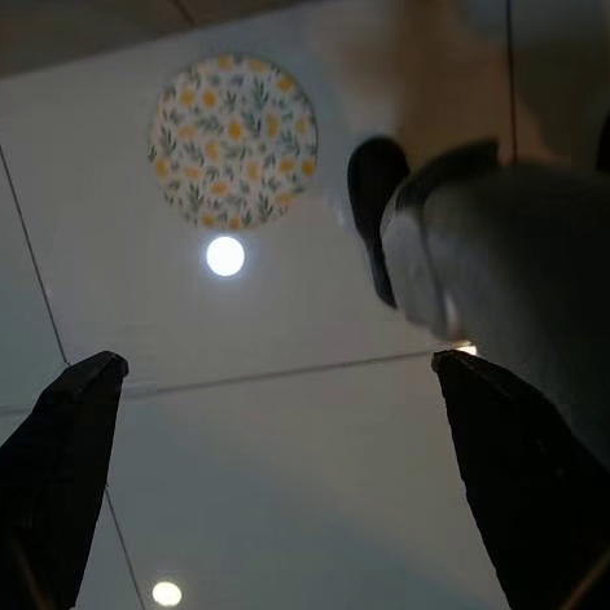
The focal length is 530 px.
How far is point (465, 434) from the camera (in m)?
0.098
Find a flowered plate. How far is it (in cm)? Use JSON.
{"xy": [232, 143], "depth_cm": 61.4}
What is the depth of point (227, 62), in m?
0.589
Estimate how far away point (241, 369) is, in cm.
69.1
